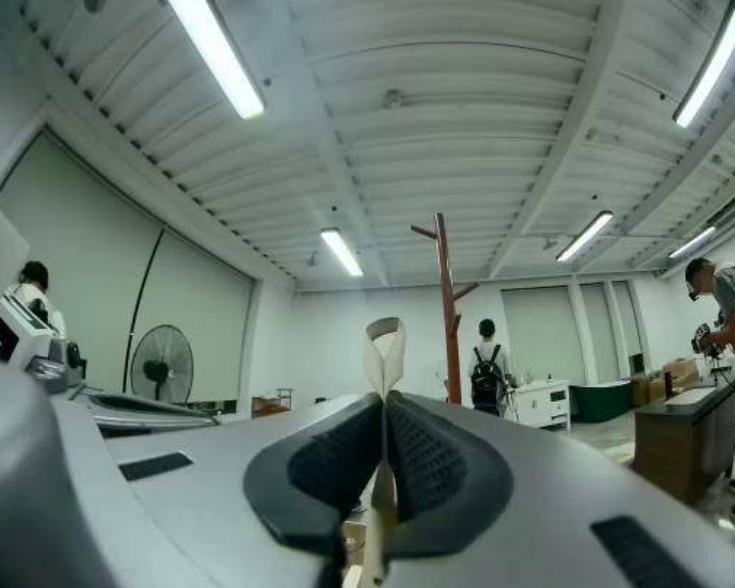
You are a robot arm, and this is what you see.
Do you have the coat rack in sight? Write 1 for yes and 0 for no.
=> 1
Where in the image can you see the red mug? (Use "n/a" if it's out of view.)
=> n/a
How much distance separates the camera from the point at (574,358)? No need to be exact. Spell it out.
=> three hundred eighty-three centimetres
